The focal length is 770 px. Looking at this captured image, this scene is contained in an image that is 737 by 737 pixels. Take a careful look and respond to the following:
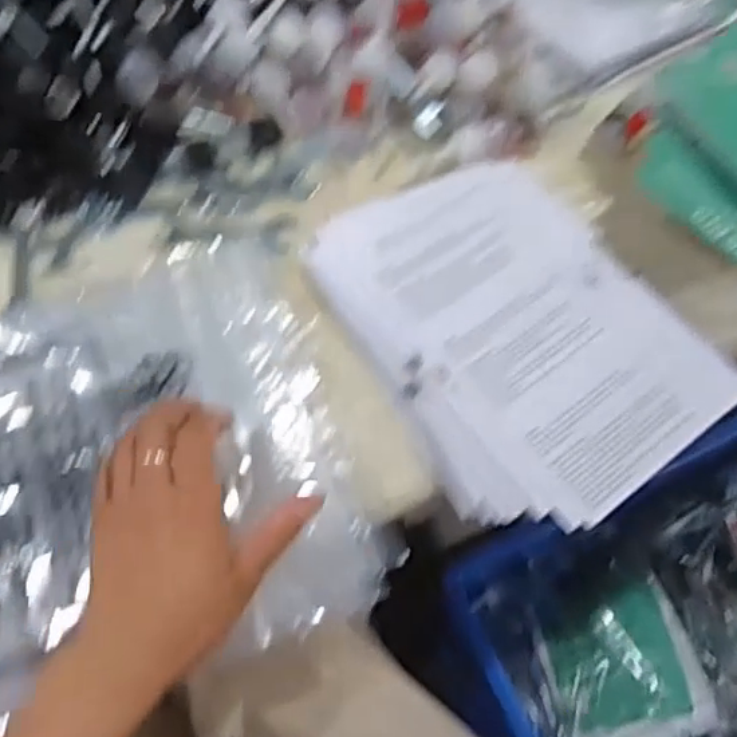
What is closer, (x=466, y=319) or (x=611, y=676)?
(x=466, y=319)

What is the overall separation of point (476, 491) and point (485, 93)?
0.275m

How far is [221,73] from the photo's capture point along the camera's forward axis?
1.808ft

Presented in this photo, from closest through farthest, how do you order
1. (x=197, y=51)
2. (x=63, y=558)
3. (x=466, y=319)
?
(x=63, y=558) < (x=466, y=319) < (x=197, y=51)

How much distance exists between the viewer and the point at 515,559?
2.916ft

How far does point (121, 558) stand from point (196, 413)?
0.080 meters

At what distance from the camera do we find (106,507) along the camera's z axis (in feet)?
1.321

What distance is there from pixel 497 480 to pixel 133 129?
35.0cm

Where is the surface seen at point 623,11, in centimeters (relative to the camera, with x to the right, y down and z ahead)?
(20.1, -28.1, 60.0)

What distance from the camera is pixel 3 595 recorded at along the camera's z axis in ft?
1.397

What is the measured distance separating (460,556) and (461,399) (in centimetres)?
52.2

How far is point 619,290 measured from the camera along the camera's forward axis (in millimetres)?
497

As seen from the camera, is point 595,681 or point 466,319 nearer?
point 466,319

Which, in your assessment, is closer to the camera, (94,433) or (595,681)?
(94,433)

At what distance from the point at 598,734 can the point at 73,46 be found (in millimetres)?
761

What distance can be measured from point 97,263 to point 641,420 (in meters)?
0.366

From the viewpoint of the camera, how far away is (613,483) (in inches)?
17.52

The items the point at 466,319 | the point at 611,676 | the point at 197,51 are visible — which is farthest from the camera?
the point at 611,676

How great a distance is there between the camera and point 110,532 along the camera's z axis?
391mm

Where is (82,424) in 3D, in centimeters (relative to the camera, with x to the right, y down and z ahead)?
(-17.4, 3.4, 46.8)

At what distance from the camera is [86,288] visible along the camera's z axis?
510 mm

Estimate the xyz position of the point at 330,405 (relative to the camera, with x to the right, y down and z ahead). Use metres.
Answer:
(-0.023, 0.022, 0.469)

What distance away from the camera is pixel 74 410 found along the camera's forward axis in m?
0.471
